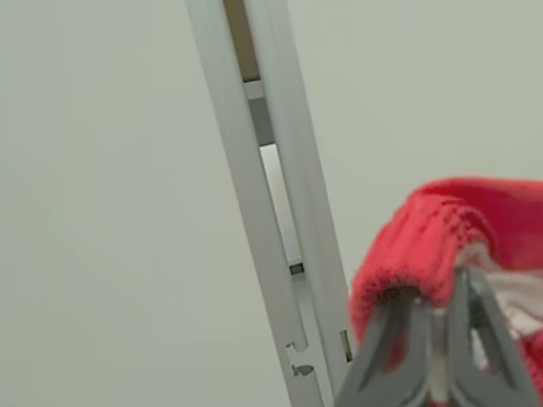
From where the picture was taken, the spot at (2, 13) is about 0.597 m away.
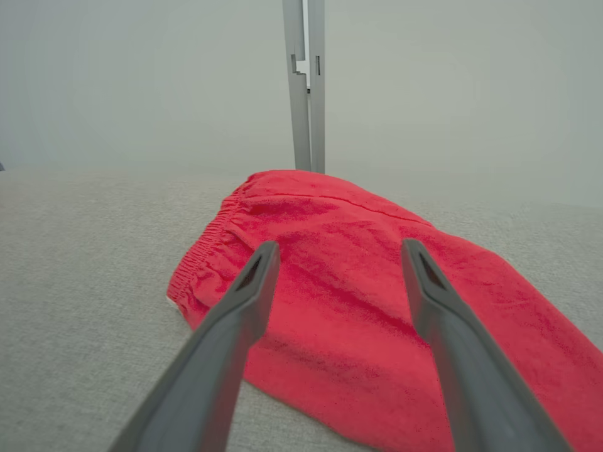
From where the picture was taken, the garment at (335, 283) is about 0.212 m away.
